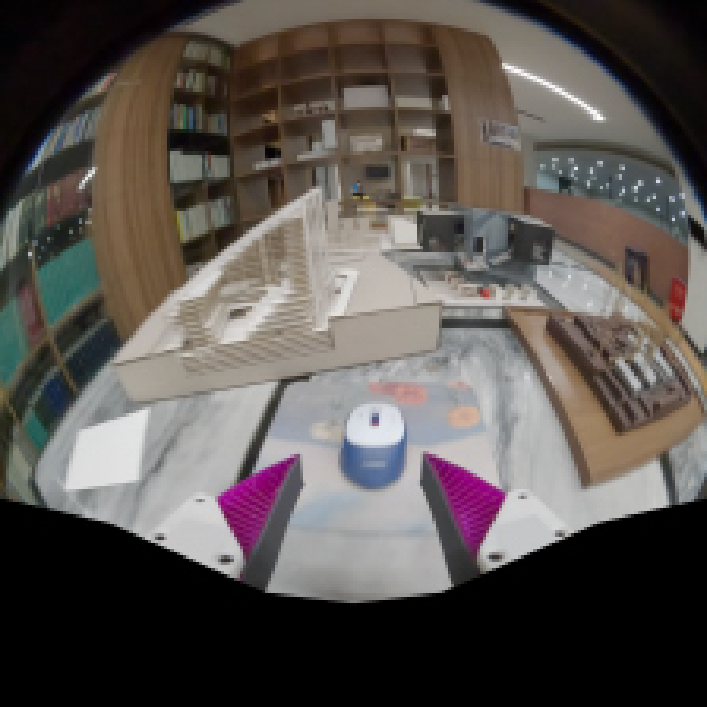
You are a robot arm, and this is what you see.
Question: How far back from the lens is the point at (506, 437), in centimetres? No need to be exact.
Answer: 28 cm

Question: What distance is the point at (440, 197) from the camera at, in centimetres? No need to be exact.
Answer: 253 cm

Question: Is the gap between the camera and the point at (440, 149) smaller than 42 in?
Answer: no

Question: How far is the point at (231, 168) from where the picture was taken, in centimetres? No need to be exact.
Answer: 209 cm

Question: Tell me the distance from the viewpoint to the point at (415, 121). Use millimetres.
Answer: 2085 mm

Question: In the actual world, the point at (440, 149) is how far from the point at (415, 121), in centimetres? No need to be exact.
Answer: 43 cm

